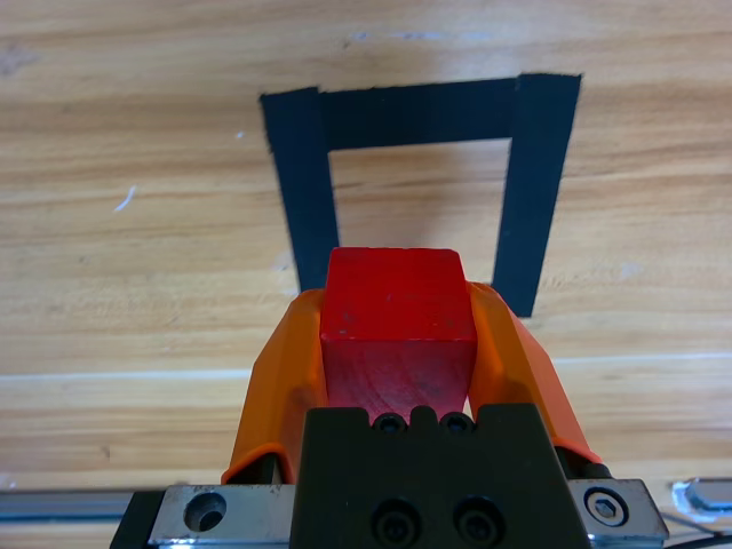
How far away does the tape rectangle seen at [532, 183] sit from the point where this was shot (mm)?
About 162 mm

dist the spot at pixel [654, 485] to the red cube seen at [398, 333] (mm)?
About 270 mm

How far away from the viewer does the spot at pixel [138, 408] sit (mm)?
About 246 mm

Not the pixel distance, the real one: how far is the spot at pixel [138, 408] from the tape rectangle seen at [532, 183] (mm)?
About 229 mm

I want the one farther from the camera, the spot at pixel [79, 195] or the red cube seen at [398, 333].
The spot at pixel [79, 195]

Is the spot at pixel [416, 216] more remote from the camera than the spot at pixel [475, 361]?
Yes

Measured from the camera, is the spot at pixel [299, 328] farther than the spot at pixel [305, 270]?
No

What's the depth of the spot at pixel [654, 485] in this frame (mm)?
About 283 mm

